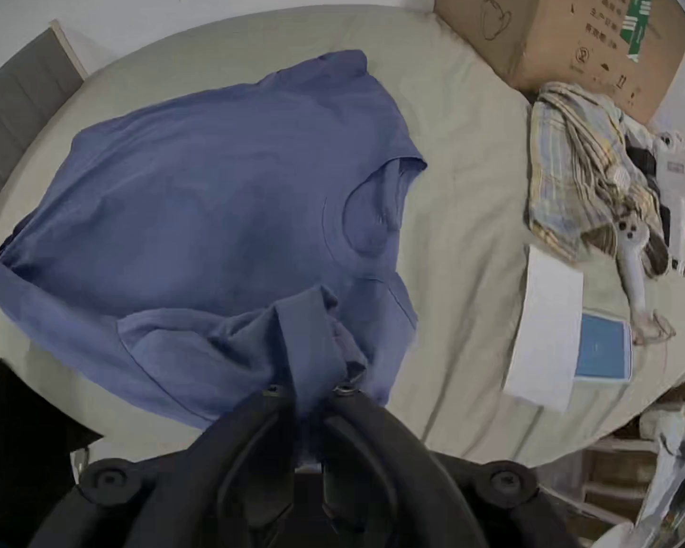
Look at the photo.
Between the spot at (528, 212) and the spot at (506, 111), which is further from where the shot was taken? the spot at (506, 111)
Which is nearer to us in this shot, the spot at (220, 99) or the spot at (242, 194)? the spot at (242, 194)
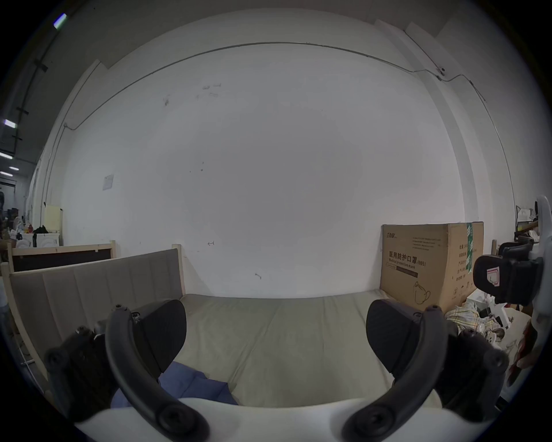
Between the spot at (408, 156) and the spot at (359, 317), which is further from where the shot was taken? the spot at (408, 156)
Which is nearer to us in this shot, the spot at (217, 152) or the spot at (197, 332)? the spot at (197, 332)
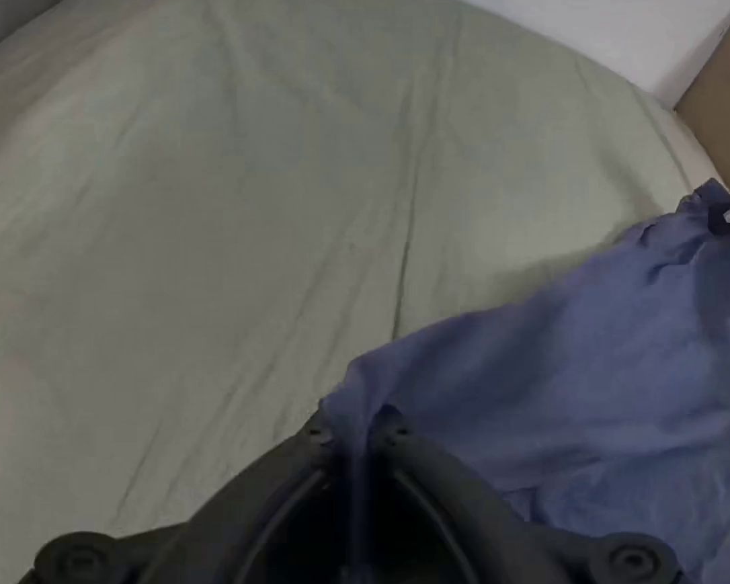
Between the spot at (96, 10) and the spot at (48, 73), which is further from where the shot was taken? the spot at (96, 10)
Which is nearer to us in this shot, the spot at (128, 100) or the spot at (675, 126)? the spot at (128, 100)
